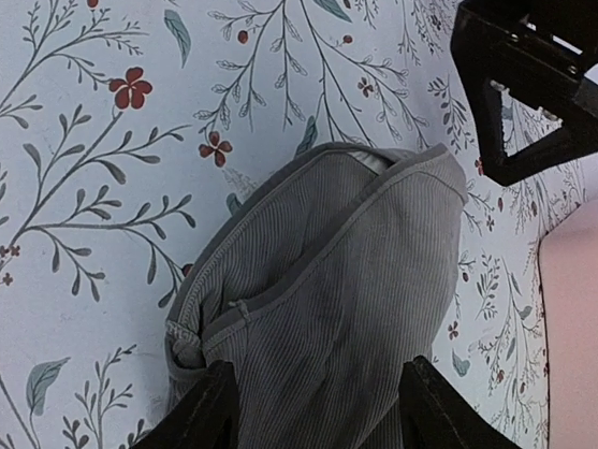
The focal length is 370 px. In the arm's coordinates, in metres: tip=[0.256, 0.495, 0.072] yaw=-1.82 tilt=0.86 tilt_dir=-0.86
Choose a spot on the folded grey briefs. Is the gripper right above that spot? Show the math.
Folded grey briefs: pixel (334, 268)
Going straight down, the gripper lands at: (250, 346)
Offset right in the image ≈ 0.044 m
Offset up in the image ≈ 0.032 m
Image right, in the arm's axes = (cos(yaw), sin(yaw)) = (cos(-1.82), sin(-1.82)) = (-0.247, -0.969)
Image up, in the arm's axes = (-sin(yaw), cos(yaw)) = (0.969, -0.247)
Move = offset right × image right + offset up × image up = 0.044 × (-0.247, -0.969) + 0.032 × (0.969, -0.247) = (0.020, -0.051) m
Goal = tip + move = (0.256, 0.495) + (0.020, -0.051) = (0.276, 0.444) m
Distance to move = √(0.020² + (-0.051)²) = 0.055 m
Lined up (within 0.02 m)? 0.055 ≥ 0.02, so no
